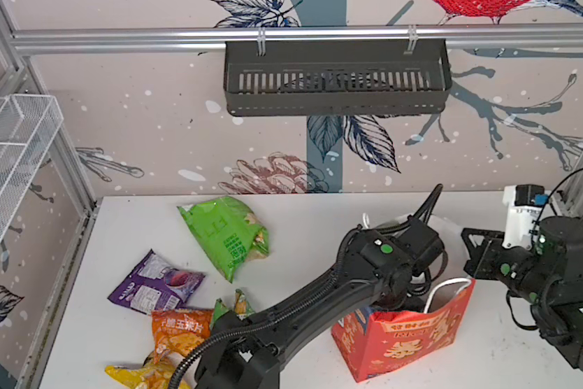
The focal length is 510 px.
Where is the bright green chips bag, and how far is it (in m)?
(233, 234), 1.064 m
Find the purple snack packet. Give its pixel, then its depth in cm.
(152, 286), 102.0 cm
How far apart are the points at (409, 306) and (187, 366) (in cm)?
42.8
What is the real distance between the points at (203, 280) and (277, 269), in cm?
15.8
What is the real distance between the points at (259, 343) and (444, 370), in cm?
50.0
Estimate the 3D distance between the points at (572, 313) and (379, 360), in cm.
34.1
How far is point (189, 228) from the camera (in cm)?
110.9
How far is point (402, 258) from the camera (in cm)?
66.1
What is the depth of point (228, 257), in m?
1.043
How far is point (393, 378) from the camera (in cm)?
92.4
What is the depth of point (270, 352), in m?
0.554
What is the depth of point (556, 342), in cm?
59.5
